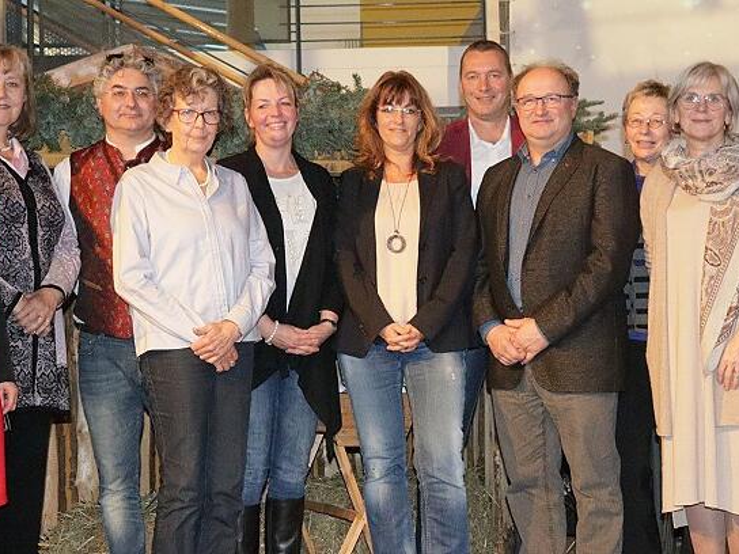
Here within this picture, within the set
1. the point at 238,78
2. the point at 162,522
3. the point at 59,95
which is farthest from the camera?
the point at 238,78

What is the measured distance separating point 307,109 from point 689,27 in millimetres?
2991

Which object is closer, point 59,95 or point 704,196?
point 704,196

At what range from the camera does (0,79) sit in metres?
3.73

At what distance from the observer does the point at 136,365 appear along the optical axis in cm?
371

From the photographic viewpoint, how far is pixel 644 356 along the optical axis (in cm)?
394

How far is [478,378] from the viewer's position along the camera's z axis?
154 inches

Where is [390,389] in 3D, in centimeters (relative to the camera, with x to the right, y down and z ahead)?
(7, 35, 380)

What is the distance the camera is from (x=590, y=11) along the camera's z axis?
6846 millimetres

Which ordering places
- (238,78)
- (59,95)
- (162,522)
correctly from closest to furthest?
(162,522), (59,95), (238,78)

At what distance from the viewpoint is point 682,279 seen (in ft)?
11.6

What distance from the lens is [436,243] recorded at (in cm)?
379

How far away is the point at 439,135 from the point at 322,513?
1568mm

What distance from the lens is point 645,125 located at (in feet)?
13.4

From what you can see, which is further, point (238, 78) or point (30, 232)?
point (238, 78)

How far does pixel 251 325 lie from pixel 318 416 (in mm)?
488

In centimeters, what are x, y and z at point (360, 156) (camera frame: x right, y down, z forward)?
(-3, -40, 399)

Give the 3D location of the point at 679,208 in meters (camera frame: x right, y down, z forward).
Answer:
(0.92, -0.20, 3.55)

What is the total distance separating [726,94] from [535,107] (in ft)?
1.84

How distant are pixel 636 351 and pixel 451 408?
2.22 feet

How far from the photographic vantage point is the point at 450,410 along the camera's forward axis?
3.73 metres

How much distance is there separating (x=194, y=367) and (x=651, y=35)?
4.31 metres

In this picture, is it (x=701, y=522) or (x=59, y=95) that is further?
(x=59, y=95)
